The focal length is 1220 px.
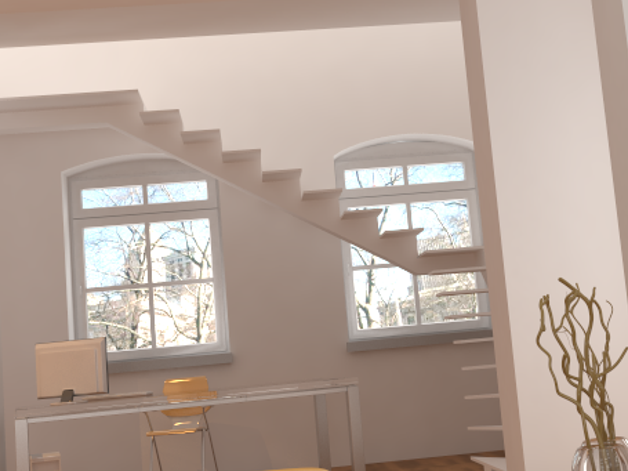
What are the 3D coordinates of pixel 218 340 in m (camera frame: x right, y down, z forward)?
(-0.81, 0.89, 10.65)

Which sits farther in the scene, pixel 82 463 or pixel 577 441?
pixel 82 463

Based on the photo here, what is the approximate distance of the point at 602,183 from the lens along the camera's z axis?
657 cm

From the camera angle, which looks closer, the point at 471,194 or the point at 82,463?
the point at 82,463

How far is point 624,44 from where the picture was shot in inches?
163

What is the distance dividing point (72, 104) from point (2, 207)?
1.28m

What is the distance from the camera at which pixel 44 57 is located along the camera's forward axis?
1049 centimetres

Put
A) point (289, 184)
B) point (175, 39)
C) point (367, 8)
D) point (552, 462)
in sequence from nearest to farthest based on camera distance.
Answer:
1. point (552, 462)
2. point (367, 8)
3. point (289, 184)
4. point (175, 39)

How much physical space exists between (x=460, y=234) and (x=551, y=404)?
6.26 m

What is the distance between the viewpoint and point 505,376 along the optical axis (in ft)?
22.0

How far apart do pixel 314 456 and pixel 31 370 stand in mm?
2414

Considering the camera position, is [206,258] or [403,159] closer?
[403,159]

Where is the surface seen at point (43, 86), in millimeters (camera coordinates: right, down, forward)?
(-2289, -1269, 10467)

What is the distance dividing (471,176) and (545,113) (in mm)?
4304

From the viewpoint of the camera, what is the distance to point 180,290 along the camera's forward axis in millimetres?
12440

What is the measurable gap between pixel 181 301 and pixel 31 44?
391cm

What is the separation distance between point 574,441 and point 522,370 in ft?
1.49

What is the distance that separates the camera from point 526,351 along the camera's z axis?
6.46m

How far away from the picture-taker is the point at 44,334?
10.3 m

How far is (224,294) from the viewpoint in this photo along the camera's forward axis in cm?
1071

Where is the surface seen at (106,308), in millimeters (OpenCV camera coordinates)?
(-2049, 717, 12397)

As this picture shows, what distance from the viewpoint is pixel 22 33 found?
8.91 m

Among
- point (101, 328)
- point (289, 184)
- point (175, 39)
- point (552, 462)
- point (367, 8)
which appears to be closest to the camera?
point (552, 462)
